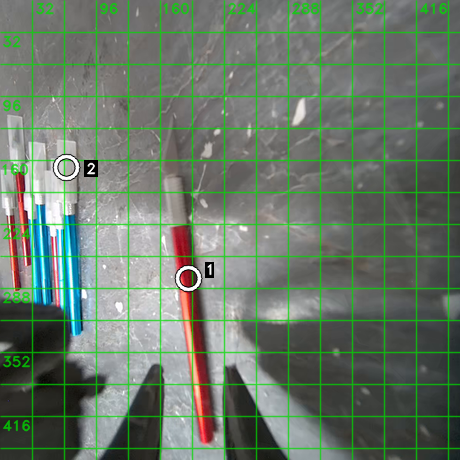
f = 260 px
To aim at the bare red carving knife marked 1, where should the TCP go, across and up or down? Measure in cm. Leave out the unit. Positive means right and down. [-0.5, -1.6]
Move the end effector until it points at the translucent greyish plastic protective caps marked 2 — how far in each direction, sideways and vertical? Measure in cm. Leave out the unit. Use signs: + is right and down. [-9.0, -4.5]
